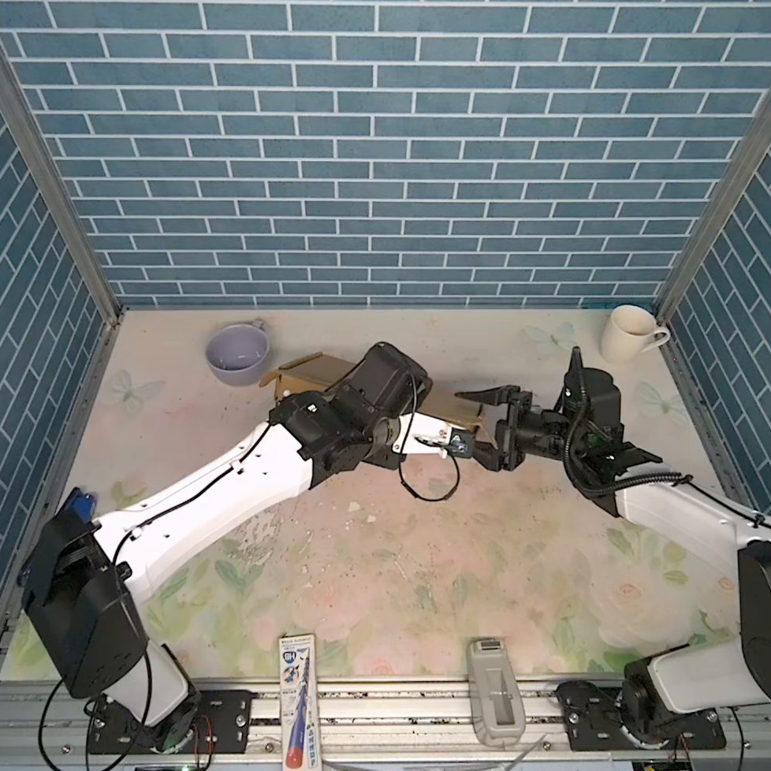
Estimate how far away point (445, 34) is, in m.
0.856
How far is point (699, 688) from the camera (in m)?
0.582
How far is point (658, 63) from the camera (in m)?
0.893
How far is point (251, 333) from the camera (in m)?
1.113
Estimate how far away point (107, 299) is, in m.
1.230
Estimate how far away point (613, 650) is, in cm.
81.9
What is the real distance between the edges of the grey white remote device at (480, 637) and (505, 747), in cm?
12.9
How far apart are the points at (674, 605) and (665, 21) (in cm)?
85.5
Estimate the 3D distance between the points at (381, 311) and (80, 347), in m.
0.622
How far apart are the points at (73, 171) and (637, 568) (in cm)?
114.7
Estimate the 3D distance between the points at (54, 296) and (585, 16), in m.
0.996
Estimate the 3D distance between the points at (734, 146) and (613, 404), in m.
0.626
